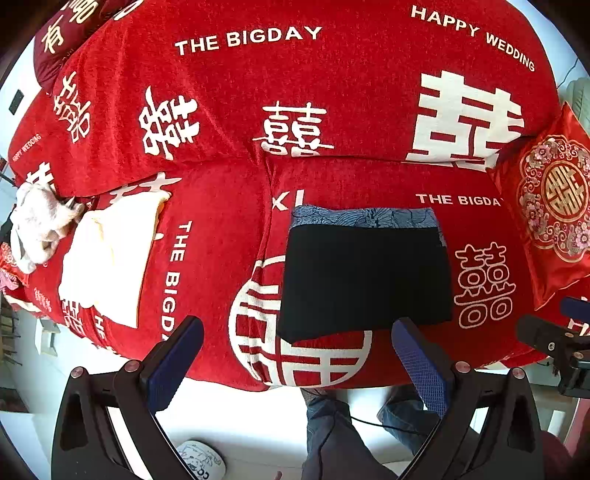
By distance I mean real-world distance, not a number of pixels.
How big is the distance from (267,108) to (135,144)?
386 mm

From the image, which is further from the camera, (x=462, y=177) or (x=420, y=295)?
(x=462, y=177)

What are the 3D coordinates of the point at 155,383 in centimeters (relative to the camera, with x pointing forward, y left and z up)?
(6.4, 5.4, -5.1)

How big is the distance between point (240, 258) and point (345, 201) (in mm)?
246

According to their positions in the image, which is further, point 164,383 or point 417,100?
point 417,100

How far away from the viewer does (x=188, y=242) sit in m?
0.468

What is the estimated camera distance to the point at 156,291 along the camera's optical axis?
0.430 m

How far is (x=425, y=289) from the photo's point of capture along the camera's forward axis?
1.005 feet

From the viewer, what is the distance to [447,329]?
0.339 m

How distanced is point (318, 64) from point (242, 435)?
4.132 ft

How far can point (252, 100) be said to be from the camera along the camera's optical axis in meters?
0.434

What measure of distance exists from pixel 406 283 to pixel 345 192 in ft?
0.798

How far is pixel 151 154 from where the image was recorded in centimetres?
49.7

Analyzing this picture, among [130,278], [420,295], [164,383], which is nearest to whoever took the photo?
[164,383]

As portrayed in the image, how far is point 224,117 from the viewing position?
0.446 m

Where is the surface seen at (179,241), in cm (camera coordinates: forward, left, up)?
(47.3, 26.5, 2.1)

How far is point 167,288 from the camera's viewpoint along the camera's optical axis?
0.430 meters
